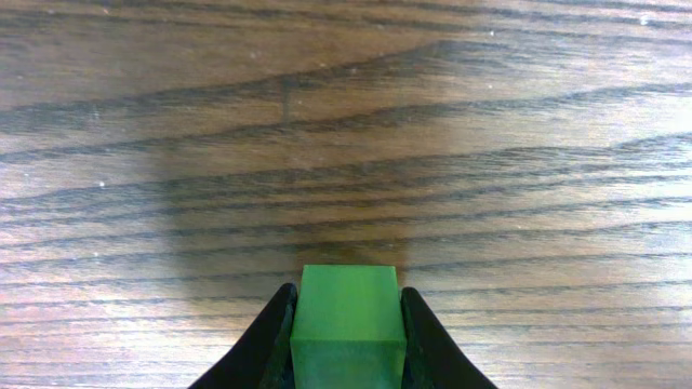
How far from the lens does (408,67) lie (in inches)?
3.00

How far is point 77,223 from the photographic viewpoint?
0.097m

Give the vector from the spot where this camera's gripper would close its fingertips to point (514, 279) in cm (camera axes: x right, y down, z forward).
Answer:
(4.8, -0.7, 0.2)

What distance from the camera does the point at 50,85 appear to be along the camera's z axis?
0.080 meters

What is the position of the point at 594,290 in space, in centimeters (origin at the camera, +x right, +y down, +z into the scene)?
(7.3, 2.7, 10.2)

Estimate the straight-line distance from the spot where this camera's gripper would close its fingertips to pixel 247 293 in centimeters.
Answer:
3.0

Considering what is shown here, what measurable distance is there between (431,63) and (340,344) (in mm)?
66

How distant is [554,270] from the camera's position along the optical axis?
0.326ft

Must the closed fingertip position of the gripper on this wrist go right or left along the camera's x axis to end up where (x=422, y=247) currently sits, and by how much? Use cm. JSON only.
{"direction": "right", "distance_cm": 2.1}

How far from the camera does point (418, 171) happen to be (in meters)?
0.087

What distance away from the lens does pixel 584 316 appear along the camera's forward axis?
0.107 m

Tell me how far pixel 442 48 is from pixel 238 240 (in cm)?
7.0

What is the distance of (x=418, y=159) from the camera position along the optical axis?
86 mm

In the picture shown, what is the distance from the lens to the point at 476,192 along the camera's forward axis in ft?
0.293

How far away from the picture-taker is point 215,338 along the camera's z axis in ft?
0.379

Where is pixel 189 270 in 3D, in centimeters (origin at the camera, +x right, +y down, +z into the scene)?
(-4.5, 2.1, 10.3)

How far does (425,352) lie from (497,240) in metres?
0.041

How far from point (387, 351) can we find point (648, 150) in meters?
0.077

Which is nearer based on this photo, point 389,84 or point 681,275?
point 389,84

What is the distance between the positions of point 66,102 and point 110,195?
0.024 meters

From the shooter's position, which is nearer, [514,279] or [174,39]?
[174,39]

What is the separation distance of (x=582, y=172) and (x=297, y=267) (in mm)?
78

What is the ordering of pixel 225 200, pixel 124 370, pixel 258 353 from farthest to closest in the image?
pixel 124 370 → pixel 225 200 → pixel 258 353

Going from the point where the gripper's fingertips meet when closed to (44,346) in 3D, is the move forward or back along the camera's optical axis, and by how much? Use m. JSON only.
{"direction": "forward", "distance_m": 0.020}

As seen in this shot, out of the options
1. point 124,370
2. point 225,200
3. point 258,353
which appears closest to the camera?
point 258,353

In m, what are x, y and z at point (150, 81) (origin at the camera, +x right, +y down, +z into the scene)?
(-0.043, -0.026, 0.079)

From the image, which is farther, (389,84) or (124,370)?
(124,370)
